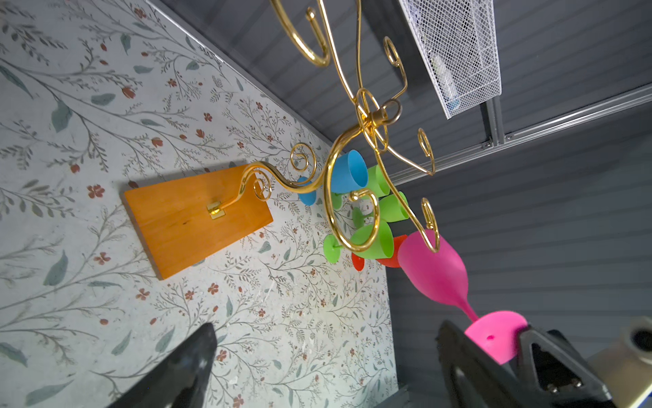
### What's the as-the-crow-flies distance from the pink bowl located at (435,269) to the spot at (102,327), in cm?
42 cm

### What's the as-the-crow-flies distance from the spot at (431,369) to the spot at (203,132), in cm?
93 cm

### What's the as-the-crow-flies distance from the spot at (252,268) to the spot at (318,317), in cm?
21 cm

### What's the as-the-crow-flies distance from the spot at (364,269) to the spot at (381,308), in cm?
15 cm

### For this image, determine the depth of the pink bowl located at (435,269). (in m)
0.32 m

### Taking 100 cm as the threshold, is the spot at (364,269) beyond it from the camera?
nope

